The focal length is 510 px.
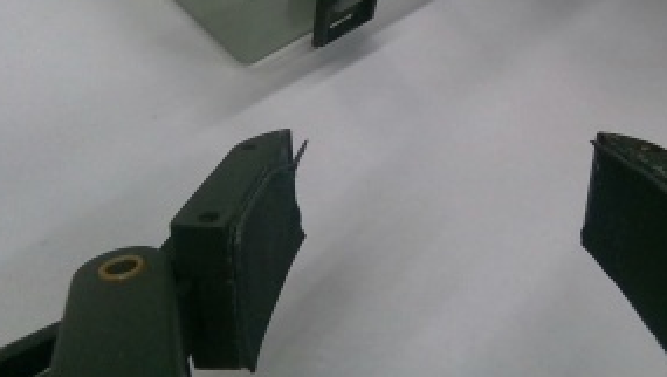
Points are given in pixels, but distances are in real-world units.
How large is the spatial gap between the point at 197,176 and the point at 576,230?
0.121 metres

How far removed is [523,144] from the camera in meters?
0.176

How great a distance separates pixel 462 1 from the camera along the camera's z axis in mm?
208

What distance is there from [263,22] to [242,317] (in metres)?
0.107

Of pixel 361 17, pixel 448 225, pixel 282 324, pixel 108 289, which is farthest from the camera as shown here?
pixel 361 17

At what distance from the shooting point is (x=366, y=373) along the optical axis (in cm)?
13.1

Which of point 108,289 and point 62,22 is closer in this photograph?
point 108,289

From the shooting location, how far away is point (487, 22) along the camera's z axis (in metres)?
0.204

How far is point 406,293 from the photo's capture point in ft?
0.466

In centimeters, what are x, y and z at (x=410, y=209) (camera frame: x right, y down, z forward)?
(2.4, 0.6, 15.5)

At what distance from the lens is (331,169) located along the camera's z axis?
0.517 ft

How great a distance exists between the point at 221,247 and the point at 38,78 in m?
0.119

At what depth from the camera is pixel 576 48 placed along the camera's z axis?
8.13 inches

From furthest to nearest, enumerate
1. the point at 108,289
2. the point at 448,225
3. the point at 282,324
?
1. the point at 448,225
2. the point at 282,324
3. the point at 108,289

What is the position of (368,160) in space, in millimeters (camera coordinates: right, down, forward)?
(12, -9, 161)

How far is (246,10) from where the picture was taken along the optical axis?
0.146 meters

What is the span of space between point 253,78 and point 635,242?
12.7cm

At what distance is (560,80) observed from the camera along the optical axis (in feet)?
0.638

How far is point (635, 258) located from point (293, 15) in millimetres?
124

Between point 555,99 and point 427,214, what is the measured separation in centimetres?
7.9

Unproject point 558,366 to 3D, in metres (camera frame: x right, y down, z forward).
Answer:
(0.063, 0.050, 0.139)

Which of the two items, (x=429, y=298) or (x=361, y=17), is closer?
(x=429, y=298)

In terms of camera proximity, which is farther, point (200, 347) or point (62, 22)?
point (62, 22)
